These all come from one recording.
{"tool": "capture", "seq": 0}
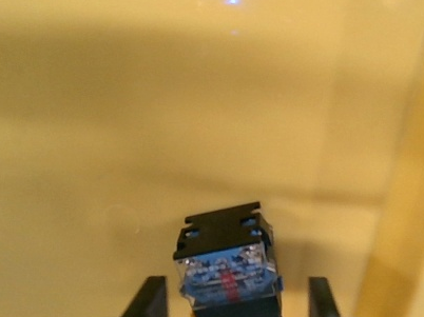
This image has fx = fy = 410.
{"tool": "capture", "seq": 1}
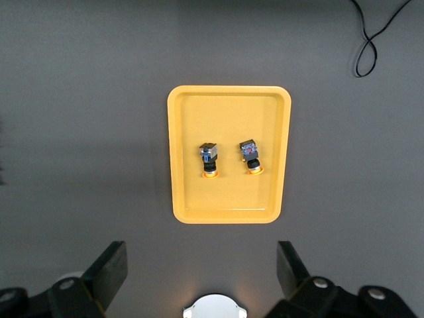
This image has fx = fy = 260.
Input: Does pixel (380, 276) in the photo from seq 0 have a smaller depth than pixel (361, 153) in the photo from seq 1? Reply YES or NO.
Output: YES
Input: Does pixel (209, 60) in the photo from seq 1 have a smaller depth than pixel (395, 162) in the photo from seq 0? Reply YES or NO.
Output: NO
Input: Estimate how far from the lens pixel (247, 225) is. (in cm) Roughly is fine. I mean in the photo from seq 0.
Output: 15 centimetres
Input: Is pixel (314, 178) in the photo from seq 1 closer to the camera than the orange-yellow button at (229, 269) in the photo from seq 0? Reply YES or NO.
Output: NO
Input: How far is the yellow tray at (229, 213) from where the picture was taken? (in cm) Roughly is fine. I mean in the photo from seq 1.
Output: 65 centimetres
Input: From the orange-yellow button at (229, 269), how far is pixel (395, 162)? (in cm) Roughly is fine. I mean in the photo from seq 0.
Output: 8 centimetres
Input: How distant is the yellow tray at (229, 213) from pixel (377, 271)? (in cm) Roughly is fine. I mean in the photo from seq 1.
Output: 48 centimetres
